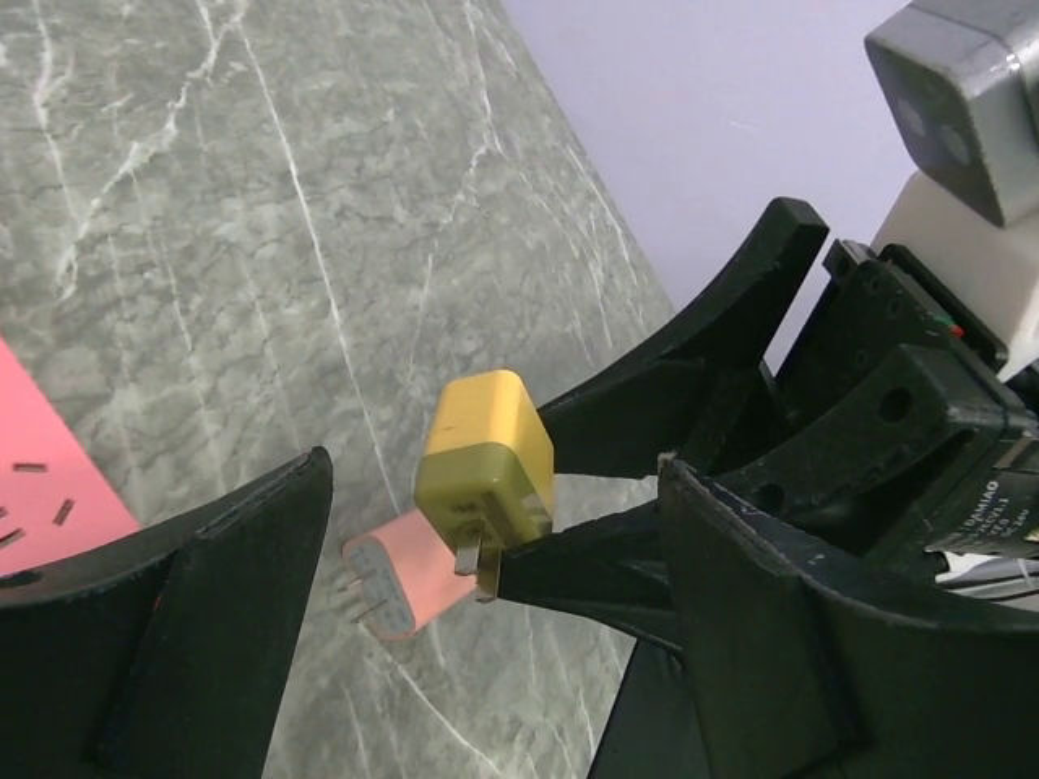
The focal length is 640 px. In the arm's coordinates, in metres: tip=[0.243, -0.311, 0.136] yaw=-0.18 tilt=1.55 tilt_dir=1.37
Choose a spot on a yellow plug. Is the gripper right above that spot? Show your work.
Yellow plug: pixel (484, 479)
Spot straight below the gripper: (457, 485)
Offset right in the picture ≈ 0.004 m
Offset up in the picture ≈ 0.002 m
Picture right, in the arm's axes = (cos(yaw), sin(yaw)) = (cos(-0.18), sin(-0.18)) = (0.984, -0.179)
Picture up, in the arm's axes = (-sin(yaw), cos(yaw)) = (0.179, 0.984)
Move = offset right × picture right + offset up × picture up = 0.004 × (0.984, -0.179) + 0.002 × (0.179, 0.984) = (0.004, 0.001) m
New position = tip + move = (0.243, -0.311) + (0.004, 0.001) = (0.247, -0.310) m
Distance to move = √(0.004² + 0.001²) = 0.004 m
Lined up (within 0.02 m)? 0.004 < 0.02, so yes
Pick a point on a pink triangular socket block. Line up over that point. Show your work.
Pink triangular socket block: pixel (62, 512)
Spot straight below the gripper: (457, 485)
Offset right in the picture ≈ -0.061 m
Offset up in the picture ≈ -0.006 m
Picture right, in the arm's axes = (cos(yaw), sin(yaw)) = (cos(-0.18), sin(-0.18)) = (0.984, -0.179)
Picture up, in the arm's axes = (-sin(yaw), cos(yaw)) = (0.179, 0.984)
Move = offset right × picture right + offset up × picture up = -0.061 × (0.984, -0.179) + (-0.006) × (0.179, 0.984) = (-0.061, 0.005) m
New position = tip + move = (0.243, -0.311) + (-0.061, 0.005) = (0.182, -0.306) m
Distance to move = √((-0.061)² + 0.005²) = 0.061 m
Lined up already (within 0.02 m)? 0.061 ≥ 0.02, so no
